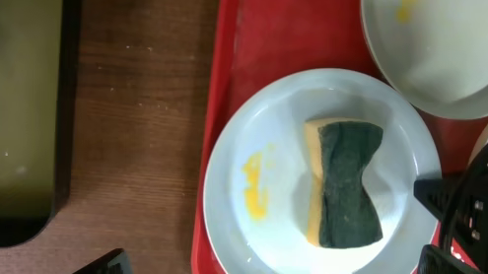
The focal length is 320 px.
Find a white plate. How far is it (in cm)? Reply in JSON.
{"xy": [465, 30], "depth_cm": 27.2}
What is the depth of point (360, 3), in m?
0.23
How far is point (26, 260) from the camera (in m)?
0.21
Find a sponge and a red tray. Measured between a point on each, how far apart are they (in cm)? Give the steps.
Sponge: at (342, 138), depth ≈ 22.0 cm
Red tray: at (290, 33), depth ≈ 24.5 cm
Difference across the image ≈ 8.9 cm
Depth difference = 24.5 − 22.0 = 2.5 cm
Distance = √(difference across the image² + depth difference²) = √(8.9² + 2.5²) = 9.2 cm
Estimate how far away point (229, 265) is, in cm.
22.8
